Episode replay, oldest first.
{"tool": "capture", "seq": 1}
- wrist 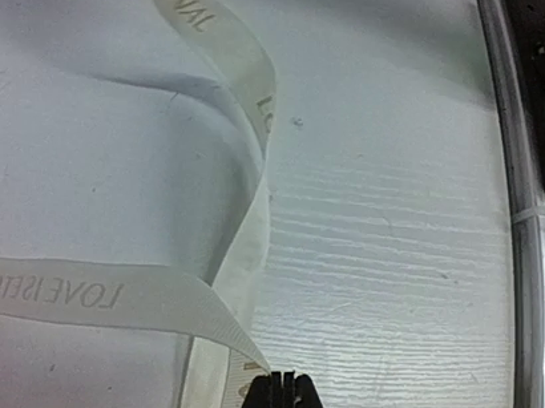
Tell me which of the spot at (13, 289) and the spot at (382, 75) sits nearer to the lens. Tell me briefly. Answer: Looks like the spot at (13, 289).
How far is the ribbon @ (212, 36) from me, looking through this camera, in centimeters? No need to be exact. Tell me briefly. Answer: Estimated at 23 centimeters.
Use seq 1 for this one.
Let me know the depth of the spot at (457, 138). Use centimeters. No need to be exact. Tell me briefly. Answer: Somewhere near 24 centimeters.
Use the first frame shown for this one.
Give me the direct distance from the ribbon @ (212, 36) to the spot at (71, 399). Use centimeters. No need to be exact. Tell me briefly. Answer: roughly 19 centimeters
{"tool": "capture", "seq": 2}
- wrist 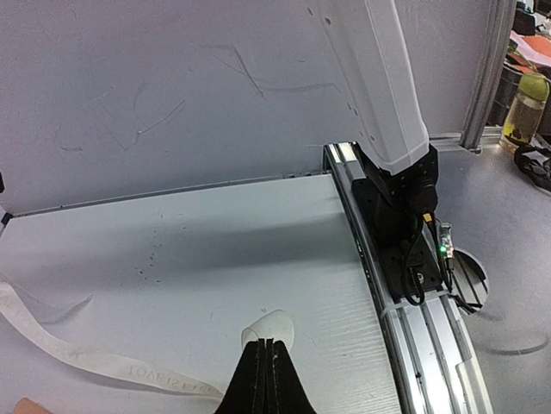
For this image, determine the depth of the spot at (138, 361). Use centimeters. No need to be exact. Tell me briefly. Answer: 29 centimeters, roughly.
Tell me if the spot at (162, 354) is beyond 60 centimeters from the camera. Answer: no
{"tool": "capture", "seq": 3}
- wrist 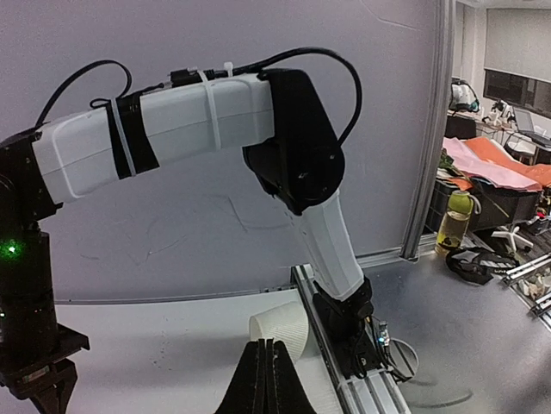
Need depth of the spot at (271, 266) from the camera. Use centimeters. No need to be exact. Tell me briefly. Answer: It's about 64 centimeters away.
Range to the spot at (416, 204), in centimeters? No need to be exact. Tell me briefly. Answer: Roughly 64 centimeters from the viewpoint.
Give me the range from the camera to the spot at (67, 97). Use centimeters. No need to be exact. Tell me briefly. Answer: Around 41 centimeters.
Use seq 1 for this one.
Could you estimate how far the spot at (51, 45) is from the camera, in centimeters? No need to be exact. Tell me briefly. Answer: 21 centimeters.
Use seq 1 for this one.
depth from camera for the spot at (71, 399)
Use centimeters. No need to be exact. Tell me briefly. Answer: It's about 16 centimeters away.
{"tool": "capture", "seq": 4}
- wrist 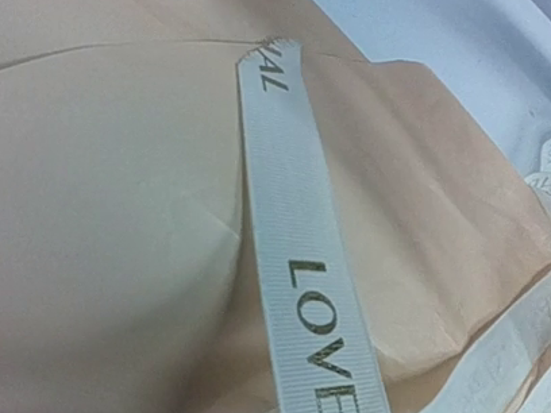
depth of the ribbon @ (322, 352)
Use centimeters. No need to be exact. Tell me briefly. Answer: I'd say 9 centimeters.
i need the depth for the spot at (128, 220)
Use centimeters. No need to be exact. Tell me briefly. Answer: That's 10 centimeters.
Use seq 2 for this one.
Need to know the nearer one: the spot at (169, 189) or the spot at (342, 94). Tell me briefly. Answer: the spot at (342, 94)
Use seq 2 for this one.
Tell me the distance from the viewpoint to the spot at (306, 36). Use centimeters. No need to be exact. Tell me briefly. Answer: The depth is 36 centimeters.
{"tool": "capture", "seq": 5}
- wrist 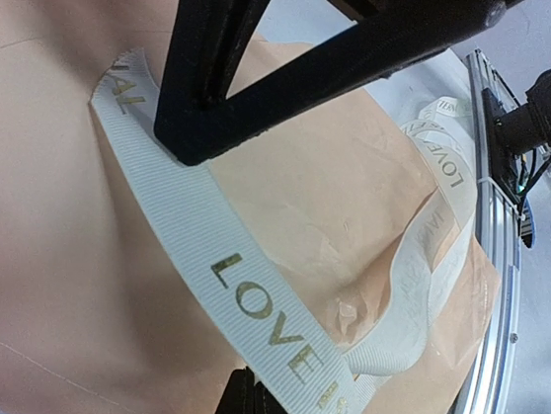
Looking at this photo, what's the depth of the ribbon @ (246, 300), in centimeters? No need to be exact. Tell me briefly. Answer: About 8 centimeters.
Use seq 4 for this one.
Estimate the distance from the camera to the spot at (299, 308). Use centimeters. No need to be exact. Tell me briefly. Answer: Roughly 9 centimeters.
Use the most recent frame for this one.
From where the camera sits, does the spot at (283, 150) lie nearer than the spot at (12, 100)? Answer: no
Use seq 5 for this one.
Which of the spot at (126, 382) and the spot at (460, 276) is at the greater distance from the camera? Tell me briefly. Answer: The spot at (460, 276) is the more distant one.
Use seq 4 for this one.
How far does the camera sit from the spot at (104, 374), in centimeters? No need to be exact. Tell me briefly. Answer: Somewhere near 10 centimeters.
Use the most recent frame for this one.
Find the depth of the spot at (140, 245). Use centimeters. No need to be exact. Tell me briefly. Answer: Looks like 11 centimeters.
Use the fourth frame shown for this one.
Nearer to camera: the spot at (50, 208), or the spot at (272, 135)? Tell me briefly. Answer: Looks like the spot at (50, 208).
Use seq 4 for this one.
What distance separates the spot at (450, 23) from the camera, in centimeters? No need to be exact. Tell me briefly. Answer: Its depth is about 33 centimeters.
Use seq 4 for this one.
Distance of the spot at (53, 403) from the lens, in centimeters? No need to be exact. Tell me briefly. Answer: Somewhere near 10 centimeters.
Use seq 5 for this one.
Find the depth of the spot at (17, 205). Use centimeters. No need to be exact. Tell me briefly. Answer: 8 centimeters from the camera.
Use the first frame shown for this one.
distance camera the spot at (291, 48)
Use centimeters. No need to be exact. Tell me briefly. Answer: Maybe 24 centimeters.
